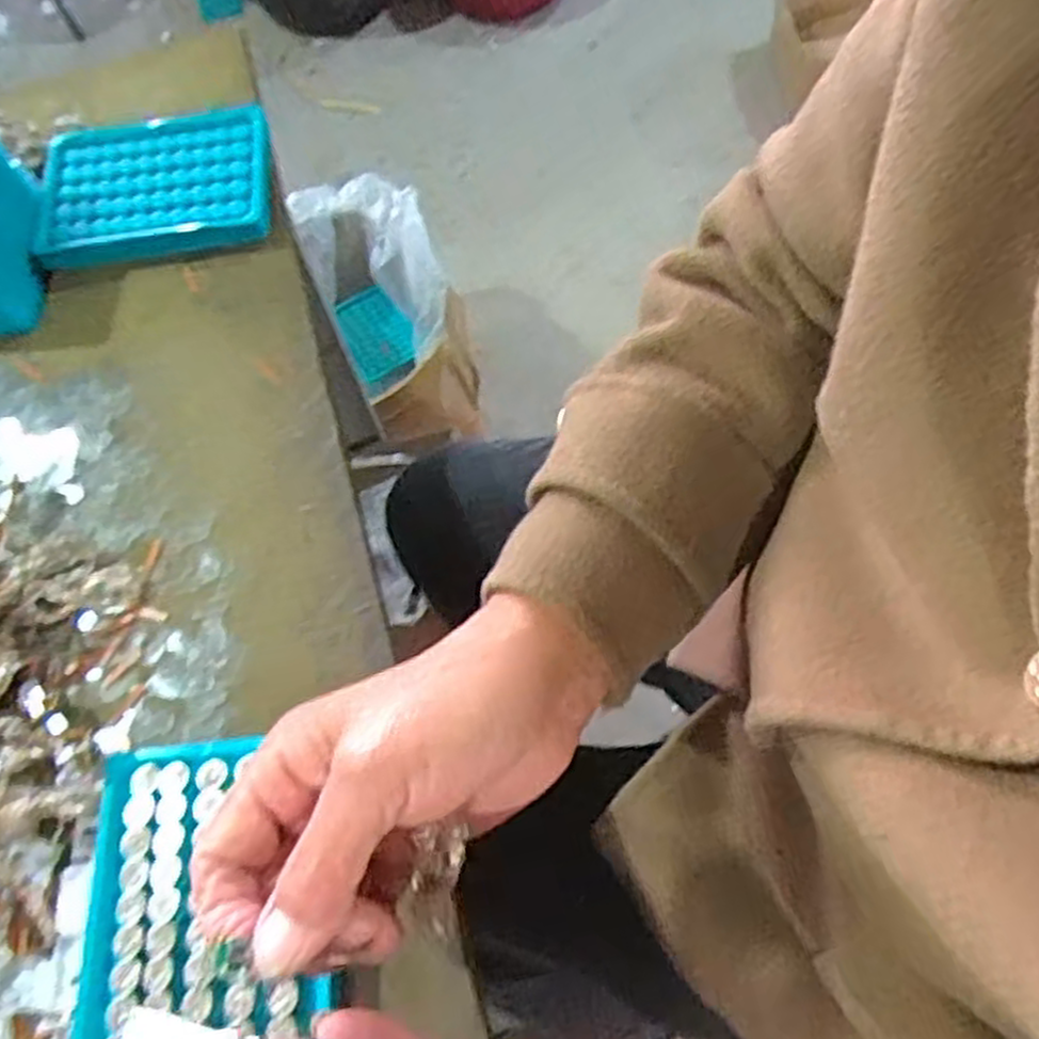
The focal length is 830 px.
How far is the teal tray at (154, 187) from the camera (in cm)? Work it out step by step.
Endpoints: (41, 206), (271, 172)
Physical size ≈ 13.8 cm
Apparent size = √((271 - 41)² + (206 - 172)²) = 232 px
Depth = focal length · physical size / apparent size = 830 · 13.8 / 232 = 49.4 cm
